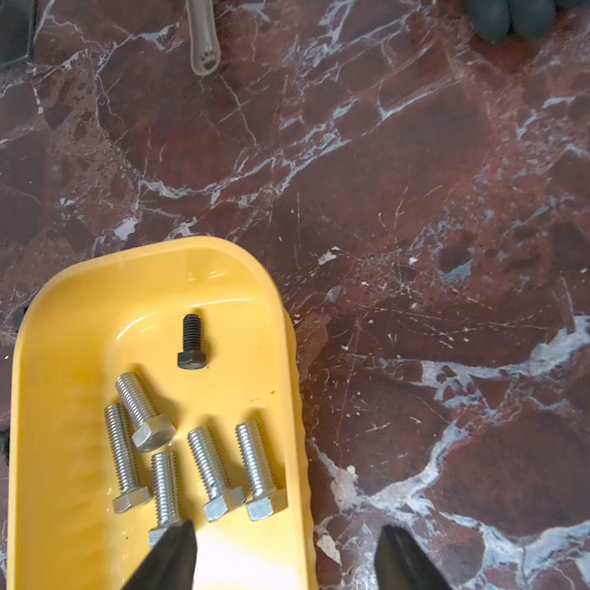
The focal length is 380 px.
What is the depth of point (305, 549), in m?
0.159
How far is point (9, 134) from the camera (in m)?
0.341
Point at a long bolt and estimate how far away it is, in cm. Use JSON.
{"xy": [260, 479], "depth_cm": 21.5}
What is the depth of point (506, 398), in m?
0.201
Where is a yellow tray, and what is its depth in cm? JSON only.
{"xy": [107, 313], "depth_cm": 25.7}
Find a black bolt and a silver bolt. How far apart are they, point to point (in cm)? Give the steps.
Black bolt: pixel (193, 357), depth ~ 24.0 cm
Silver bolt: pixel (156, 430), depth ~ 23.2 cm
Offset across the image ~ 4.6 cm
Depth offset = 24.0 - 23.2 = 0.8 cm
Distance = sqrt(offset across the image**2 + depth offset**2) = sqrt(4.6**2 + 0.8**2) = 4.7 cm
